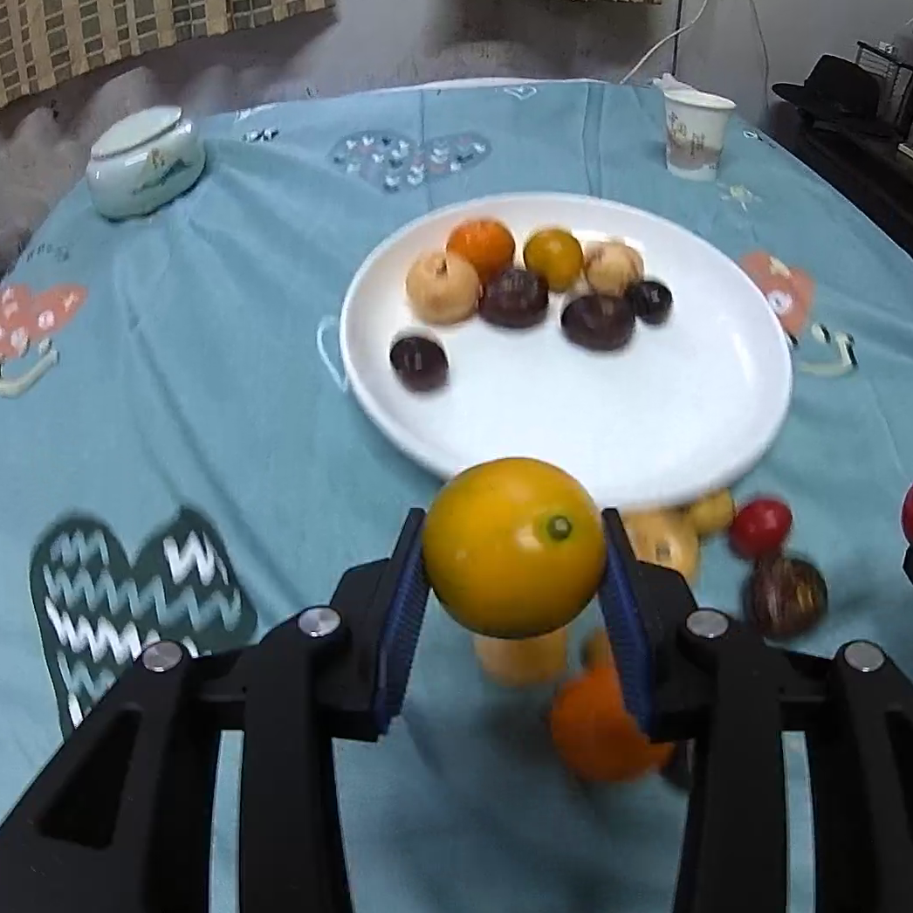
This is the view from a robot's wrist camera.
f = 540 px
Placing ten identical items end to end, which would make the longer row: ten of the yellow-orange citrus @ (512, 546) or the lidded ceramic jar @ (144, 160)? the lidded ceramic jar
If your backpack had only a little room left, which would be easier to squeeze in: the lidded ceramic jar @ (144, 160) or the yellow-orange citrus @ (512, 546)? the yellow-orange citrus
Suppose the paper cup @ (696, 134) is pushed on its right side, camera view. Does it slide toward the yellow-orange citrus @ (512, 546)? yes
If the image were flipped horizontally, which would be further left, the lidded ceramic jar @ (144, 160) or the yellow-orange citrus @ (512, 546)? the yellow-orange citrus
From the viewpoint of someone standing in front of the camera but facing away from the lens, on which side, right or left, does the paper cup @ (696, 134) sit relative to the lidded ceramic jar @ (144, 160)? right
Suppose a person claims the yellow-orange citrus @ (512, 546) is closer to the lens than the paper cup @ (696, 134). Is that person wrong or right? right
